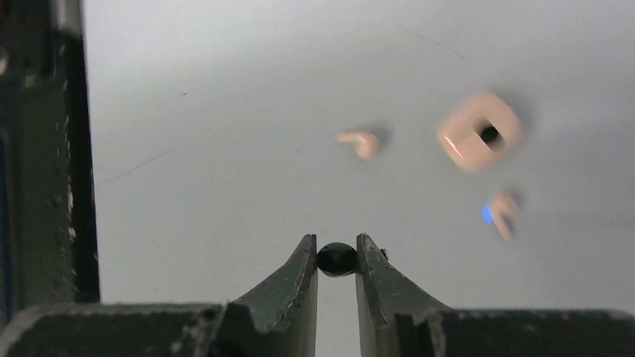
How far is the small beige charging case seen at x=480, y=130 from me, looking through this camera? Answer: It's 25 centimeters away.
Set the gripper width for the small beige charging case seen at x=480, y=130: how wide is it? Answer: roughly 5 centimeters
